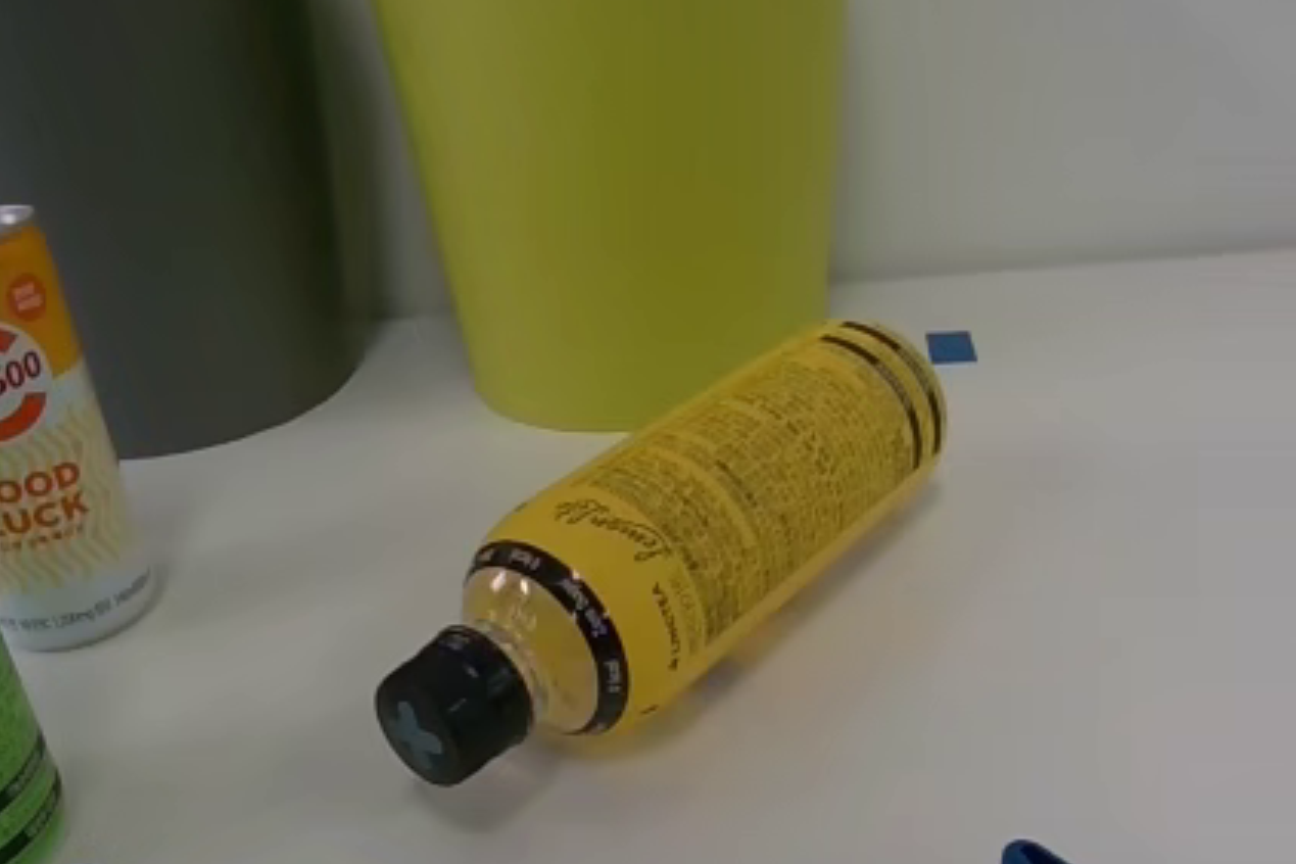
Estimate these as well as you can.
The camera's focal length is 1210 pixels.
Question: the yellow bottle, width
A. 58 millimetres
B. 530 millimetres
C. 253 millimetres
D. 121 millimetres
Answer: A.

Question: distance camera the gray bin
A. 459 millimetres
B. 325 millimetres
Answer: A.

